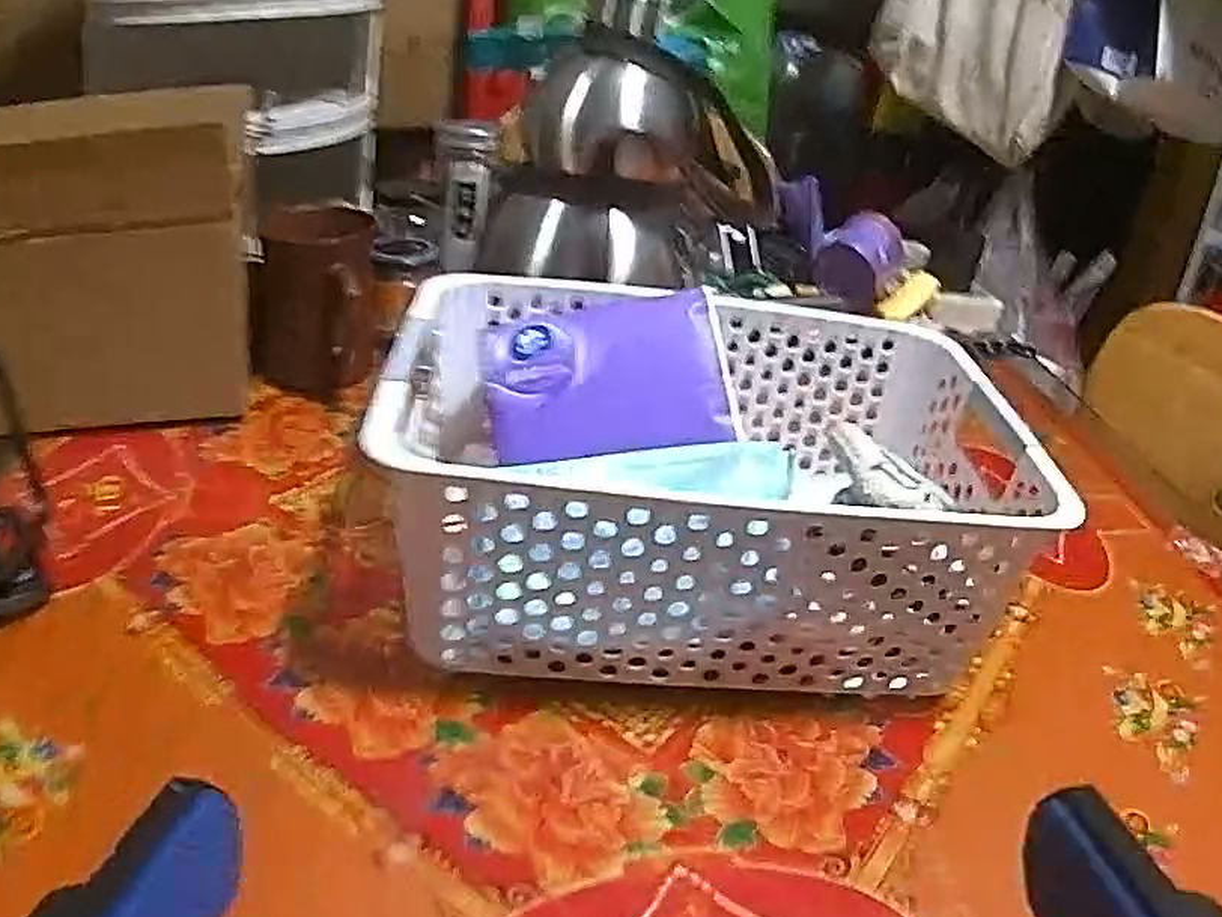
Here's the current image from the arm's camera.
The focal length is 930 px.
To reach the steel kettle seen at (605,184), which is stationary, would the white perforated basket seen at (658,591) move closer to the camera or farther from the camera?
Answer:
farther
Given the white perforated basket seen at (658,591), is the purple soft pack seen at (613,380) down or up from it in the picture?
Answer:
up
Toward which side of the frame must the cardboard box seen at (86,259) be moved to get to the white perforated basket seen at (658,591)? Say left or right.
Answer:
right
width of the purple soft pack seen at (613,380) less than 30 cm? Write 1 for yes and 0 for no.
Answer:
1
